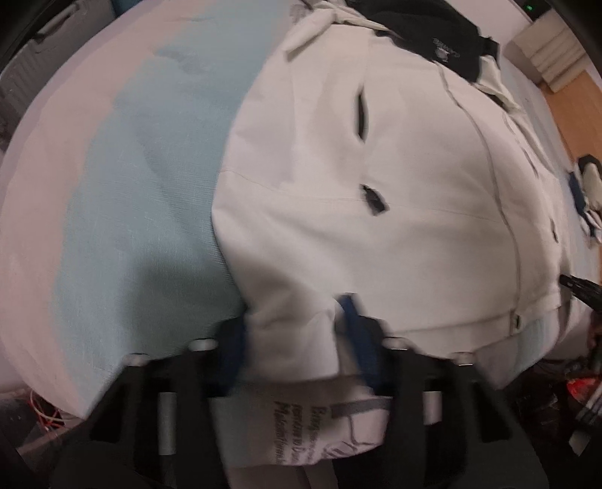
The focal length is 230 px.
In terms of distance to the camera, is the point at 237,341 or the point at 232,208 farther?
the point at 232,208

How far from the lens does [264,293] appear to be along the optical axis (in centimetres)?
11.0

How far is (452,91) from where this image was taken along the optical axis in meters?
0.171

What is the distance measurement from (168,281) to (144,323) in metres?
0.027

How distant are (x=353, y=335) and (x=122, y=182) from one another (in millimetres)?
153

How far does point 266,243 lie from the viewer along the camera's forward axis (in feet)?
0.376

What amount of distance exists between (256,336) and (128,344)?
7.3 cm

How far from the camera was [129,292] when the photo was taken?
0.314 feet

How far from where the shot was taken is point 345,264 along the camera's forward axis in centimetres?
12.5

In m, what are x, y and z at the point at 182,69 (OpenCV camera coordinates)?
(-0.102, -0.153, 0.134)

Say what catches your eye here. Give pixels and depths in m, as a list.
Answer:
- pastel-striped bed [143,188]: 0.108 m

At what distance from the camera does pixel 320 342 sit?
103 millimetres

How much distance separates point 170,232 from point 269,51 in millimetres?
189

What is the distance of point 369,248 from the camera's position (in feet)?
0.417

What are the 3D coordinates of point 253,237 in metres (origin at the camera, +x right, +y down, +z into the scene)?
(-0.024, -0.005, 0.115)

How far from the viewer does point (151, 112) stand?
4.73 inches

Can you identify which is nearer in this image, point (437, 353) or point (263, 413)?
point (263, 413)
